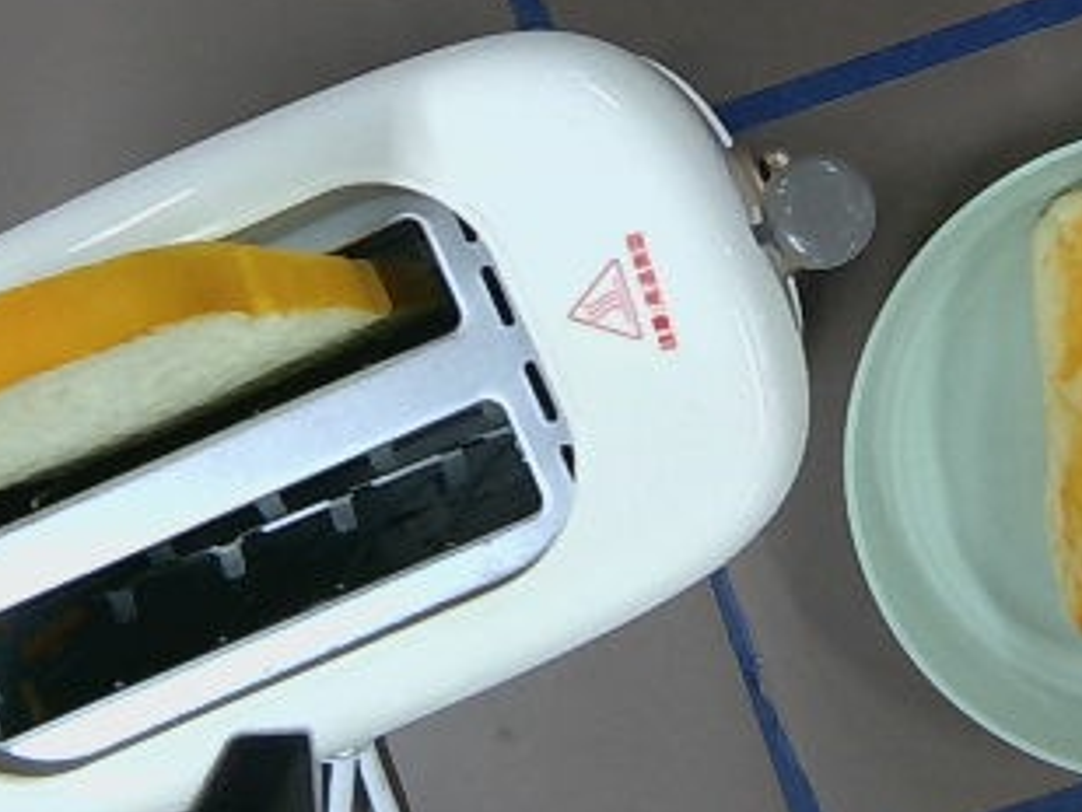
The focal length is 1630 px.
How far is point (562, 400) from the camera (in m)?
0.336
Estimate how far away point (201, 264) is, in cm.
27.7
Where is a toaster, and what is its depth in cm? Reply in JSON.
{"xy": [327, 558], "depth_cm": 38.4}
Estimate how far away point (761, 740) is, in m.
0.513
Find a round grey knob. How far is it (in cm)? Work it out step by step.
Position in the image: (817, 208)
Opposite edges: (817, 155), (817, 267)
Apparent size = 267 - 155 = 112 px
Real size: about 2.4 cm
Depth = focal length * real size / apparent size = 1630 * 2.4 / 112 = 34.9 cm
